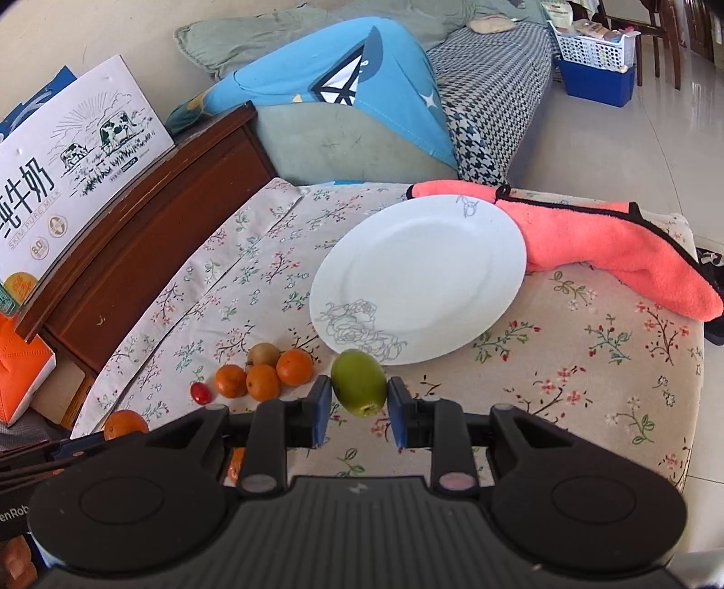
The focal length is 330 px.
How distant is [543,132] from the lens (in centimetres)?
105.7

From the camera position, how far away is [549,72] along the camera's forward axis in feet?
3.464

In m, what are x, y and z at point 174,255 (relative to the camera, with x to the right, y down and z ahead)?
(-0.274, -0.075, 0.452)

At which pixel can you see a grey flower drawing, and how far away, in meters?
[351,320], 0.302 meters

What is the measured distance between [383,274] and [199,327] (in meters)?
0.245

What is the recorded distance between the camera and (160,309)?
41.5 cm

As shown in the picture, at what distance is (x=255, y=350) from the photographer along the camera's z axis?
29.6 centimetres

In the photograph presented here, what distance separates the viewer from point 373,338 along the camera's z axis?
27.5cm

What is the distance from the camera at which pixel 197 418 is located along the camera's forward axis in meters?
0.079

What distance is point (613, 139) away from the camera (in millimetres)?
886

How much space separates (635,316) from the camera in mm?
204

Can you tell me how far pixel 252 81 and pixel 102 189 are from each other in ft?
0.945

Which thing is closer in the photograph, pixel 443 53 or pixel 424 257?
pixel 424 257

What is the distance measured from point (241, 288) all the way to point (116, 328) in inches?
8.03

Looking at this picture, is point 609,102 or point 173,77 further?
point 609,102

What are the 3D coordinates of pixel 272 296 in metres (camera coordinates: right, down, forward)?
(-0.097, -0.010, 0.380)

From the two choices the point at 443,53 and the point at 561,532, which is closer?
the point at 561,532

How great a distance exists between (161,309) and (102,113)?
32.4 cm
